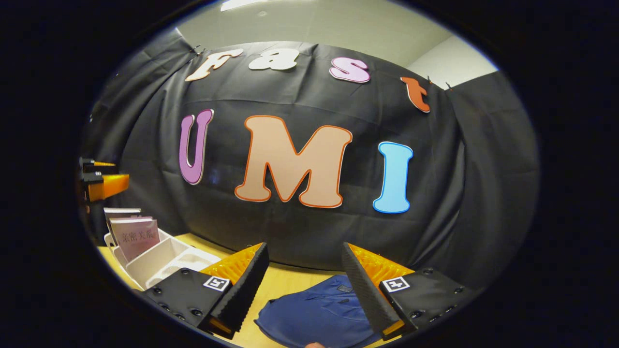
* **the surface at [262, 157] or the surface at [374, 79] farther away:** surface at [374, 79]
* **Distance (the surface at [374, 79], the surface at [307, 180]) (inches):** 24.3
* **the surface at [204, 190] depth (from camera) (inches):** 19.2
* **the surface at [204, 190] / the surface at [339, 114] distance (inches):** 23.3
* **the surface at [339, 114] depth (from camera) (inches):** 19.7
